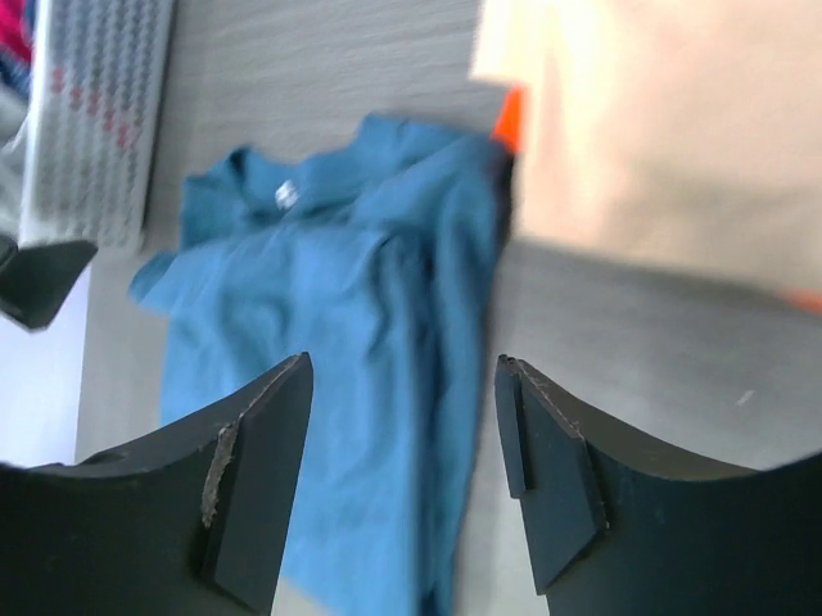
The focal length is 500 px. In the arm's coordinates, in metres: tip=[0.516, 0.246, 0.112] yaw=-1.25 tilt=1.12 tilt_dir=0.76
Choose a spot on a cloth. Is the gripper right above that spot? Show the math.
Cloth: pixel (352, 256)
Where the gripper would land: (541, 361)
Offset right in the picture ≈ -0.064 m
Offset up in the picture ≈ 0.045 m
Picture right, in the arm's axes = (cos(yaw), sin(yaw)) = (cos(-1.25), sin(-1.25)) = (0.315, -0.949)
Picture up, in the arm's axes = (-sin(yaw), cos(yaw)) = (0.949, 0.315)
Move = offset right * picture right + offset up * picture up = -0.064 * (0.315, -0.949) + 0.045 * (0.949, 0.315) = (0.023, 0.075) m
New position = tip + move = (0.516, 0.246) + (0.023, 0.075) = (0.539, 0.321) m
Distance to move = sqrt(0.023^2 + 0.075^2) = 0.078 m
Lined up (within 0.02 m)? 0.078 >= 0.02, so no
